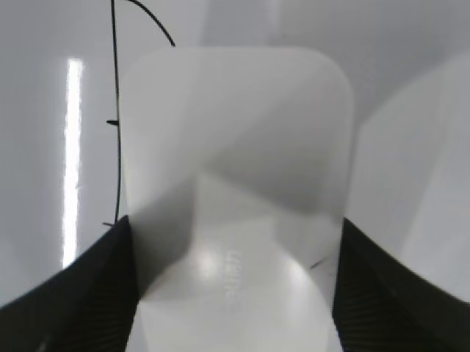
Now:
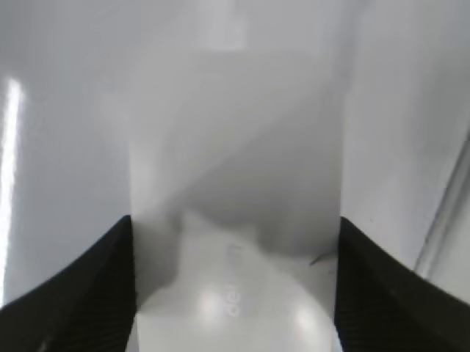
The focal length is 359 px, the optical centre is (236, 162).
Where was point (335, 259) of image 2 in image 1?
on the gripper
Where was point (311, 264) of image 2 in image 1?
moved
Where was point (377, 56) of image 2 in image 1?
out of view
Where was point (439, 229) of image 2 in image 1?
out of view
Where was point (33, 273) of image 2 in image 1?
out of view
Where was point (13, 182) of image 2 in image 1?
hidden
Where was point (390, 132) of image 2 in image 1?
out of view
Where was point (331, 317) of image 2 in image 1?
moved
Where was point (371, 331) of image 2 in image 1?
on the gripper
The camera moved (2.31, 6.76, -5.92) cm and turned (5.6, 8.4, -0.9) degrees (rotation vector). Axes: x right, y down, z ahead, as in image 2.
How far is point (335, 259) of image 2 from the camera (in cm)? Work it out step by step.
Match in image 1: it moves with the camera, so can't triangulate
Estimated depth: about 10.4 cm
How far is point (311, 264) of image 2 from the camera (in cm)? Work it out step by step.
Match in image 1: it moved, so can't triangulate
Estimated depth: about 10.9 cm
